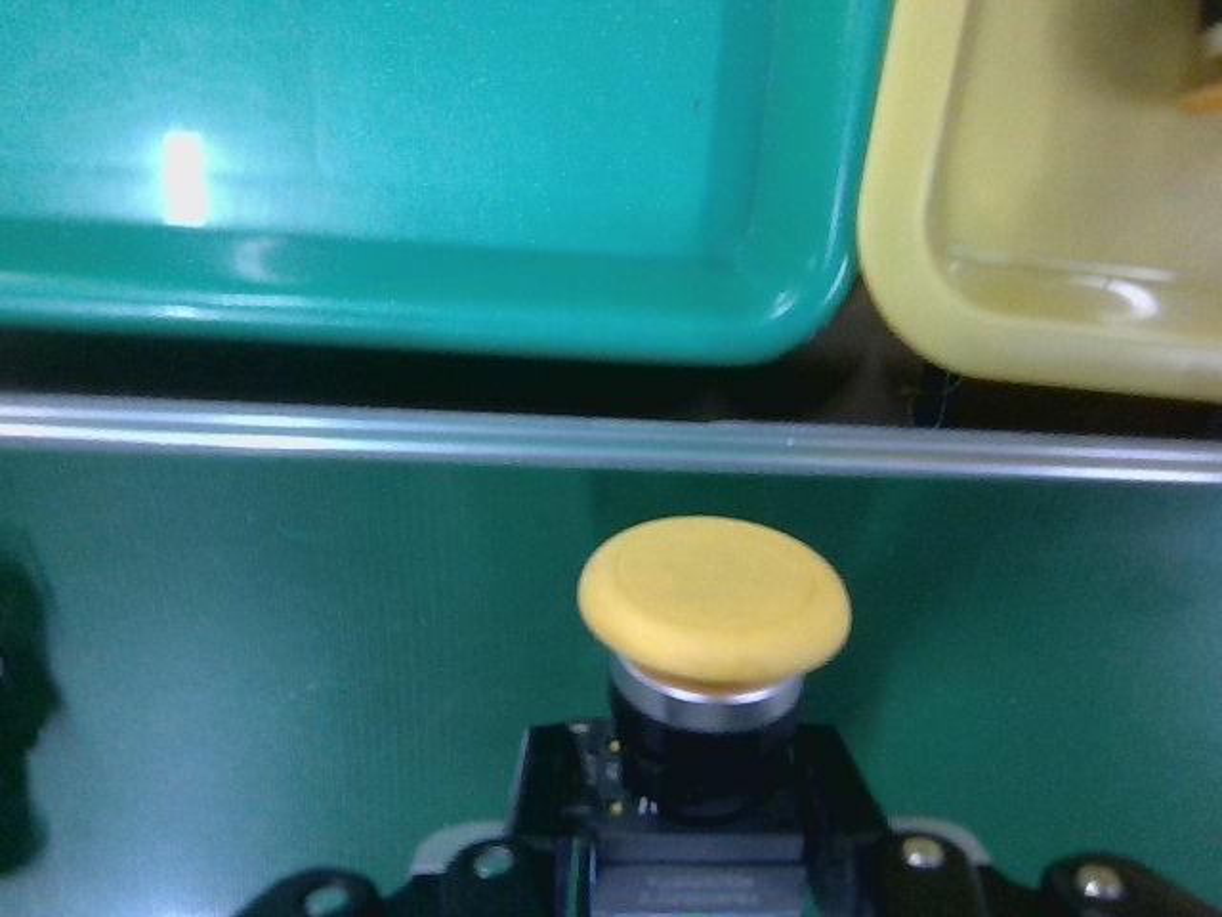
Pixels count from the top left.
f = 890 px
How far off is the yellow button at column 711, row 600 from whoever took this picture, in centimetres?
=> Approximately 13.4 cm
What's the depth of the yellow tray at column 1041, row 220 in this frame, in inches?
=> Approximately 8.9 in
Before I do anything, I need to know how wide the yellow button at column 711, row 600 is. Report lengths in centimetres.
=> Approximately 4.1 cm
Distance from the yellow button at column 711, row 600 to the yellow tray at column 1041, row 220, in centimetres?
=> Approximately 15.4 cm
